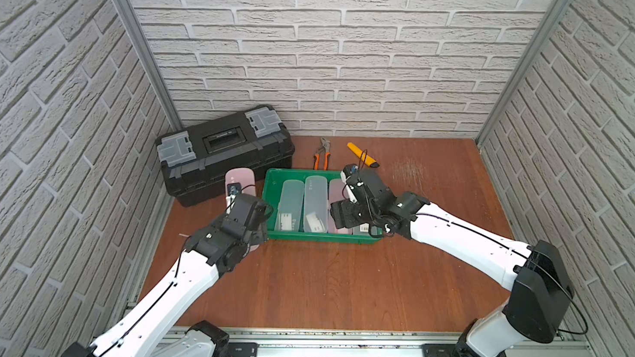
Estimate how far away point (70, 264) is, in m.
0.70
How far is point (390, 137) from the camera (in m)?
1.25
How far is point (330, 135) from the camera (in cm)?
126.0
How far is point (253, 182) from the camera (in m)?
0.84
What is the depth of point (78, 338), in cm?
73.4
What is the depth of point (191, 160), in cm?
93.1
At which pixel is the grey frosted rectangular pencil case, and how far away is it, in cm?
(364, 228), 92.7 cm
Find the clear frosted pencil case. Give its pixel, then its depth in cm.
(288, 218), 98.5 cm
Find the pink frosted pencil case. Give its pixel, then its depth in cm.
(246, 177), 83.0 cm
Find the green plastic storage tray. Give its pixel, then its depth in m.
(272, 178), 1.069 m
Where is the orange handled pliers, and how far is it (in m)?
(326, 144), 1.205 m
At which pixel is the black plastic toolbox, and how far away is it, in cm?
(195, 161), 92.8 cm
